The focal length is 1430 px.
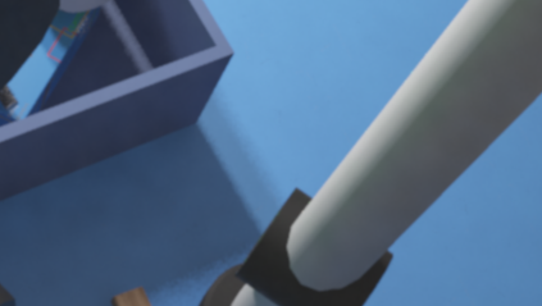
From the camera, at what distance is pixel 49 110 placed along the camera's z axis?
1056 millimetres

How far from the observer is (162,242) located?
116.9cm

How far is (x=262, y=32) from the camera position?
1.29 m

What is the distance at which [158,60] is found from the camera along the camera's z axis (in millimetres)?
1225

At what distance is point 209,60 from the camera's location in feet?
3.67

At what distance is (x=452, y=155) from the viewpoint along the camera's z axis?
797 mm
